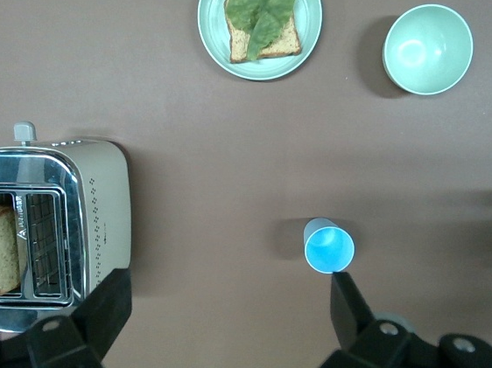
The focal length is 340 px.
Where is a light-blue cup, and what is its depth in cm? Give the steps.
Pixel: (329, 246)
Edge pixels: (305, 245), (354, 245)
Size in the image = 354 - 305 = 49 px
Actual size ~ 8.1 cm
Distance = focal length * actual size / size in the image = 340 * 8.1 / 49 = 56.2 cm
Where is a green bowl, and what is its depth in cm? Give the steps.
Pixel: (428, 46)
Edge pixels: (427, 4), (427, 94)
Size in the image = 94 - 4 = 90 px
Actual size ~ 13.6 cm
Distance = focal length * actual size / size in the image = 340 * 13.6 / 90 = 51.4 cm
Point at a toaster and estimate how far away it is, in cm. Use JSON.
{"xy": [66, 188], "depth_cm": 42.3}
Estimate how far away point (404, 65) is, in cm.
55.8
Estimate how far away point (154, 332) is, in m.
0.640
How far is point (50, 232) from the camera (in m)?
0.463
